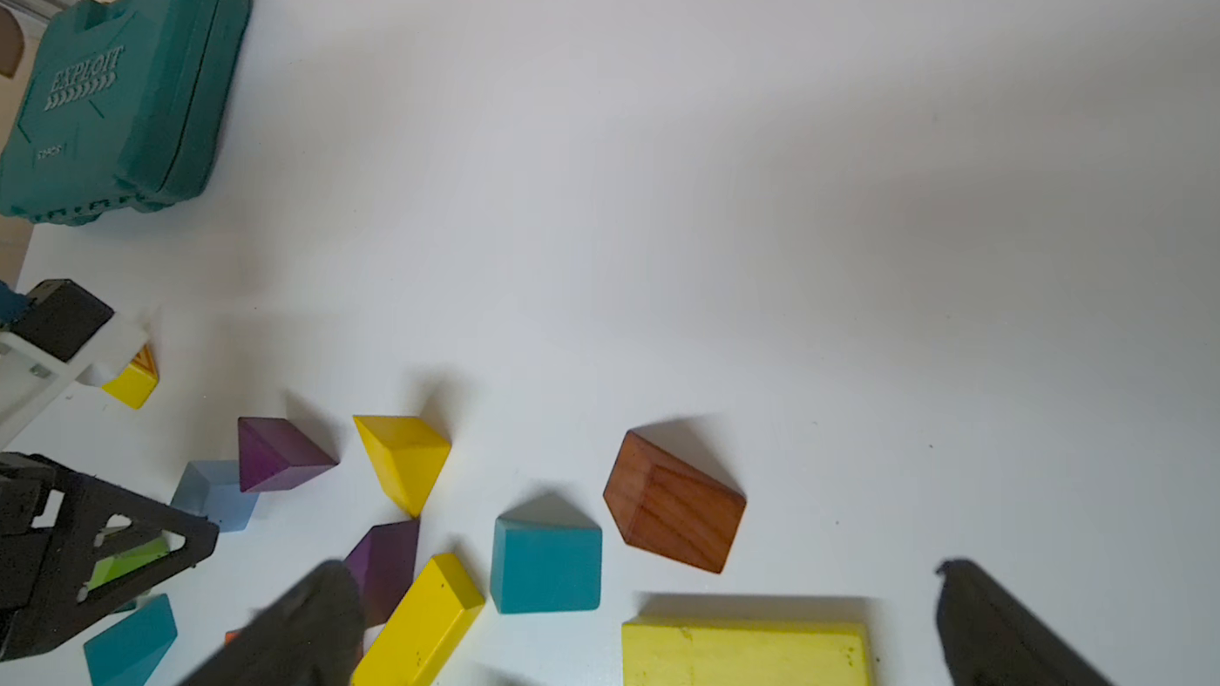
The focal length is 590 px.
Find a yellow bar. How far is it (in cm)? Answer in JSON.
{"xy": [749, 677], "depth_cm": 20.3}
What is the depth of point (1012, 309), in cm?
20.8
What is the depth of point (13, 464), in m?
0.26
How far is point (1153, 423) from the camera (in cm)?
18.4
